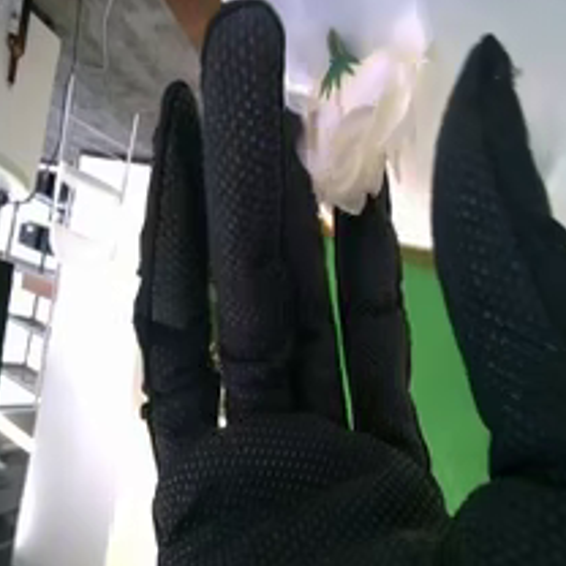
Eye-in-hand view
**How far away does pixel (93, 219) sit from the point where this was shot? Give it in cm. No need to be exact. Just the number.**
275

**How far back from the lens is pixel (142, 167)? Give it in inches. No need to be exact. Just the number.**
114

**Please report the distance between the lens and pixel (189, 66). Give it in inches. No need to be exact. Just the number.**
74

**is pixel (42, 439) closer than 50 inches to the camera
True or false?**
False.

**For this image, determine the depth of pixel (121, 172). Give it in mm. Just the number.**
3017

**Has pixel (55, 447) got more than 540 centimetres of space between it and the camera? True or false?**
False.

